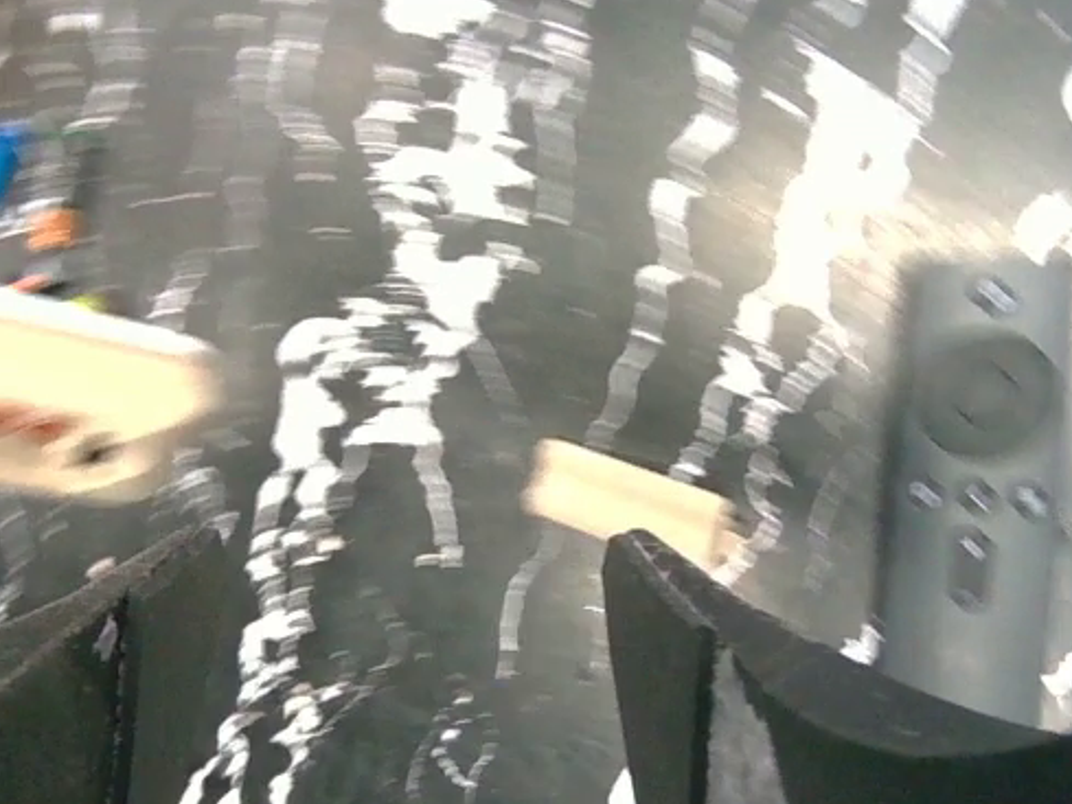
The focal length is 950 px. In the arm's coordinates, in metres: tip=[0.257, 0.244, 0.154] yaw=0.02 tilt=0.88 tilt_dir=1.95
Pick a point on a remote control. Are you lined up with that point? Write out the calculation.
Remote control: at (976, 533)
Going straight down, the gripper lands at: (610, 463)
Gap right in the picture ~ 0.095 m
Gap up in the picture ~ -0.014 m
Picture right, in the arm's axes = (cos(yaw), sin(yaw)) = (cos(0.02), sin(0.02)) = (1.000, 0.020)
Picture up, in the arm's axes = (-sin(yaw), cos(yaw)) = (-0.020, 1.000)
Move = gap right * picture right + gap up * picture up = 0.095 * (1.000, 0.020) + (-0.014) * (-0.020, 1.000) = (0.095, -0.012) m
Target = tip + move = (0.257, 0.244) + (0.095, -0.012) = (0.352, 0.232) m
Distance to move = sqrt(0.095**2 + (-0.012)**2) = 0.096 m
Lined up (within 0.02 m)? 0.096 >= 0.02, so no
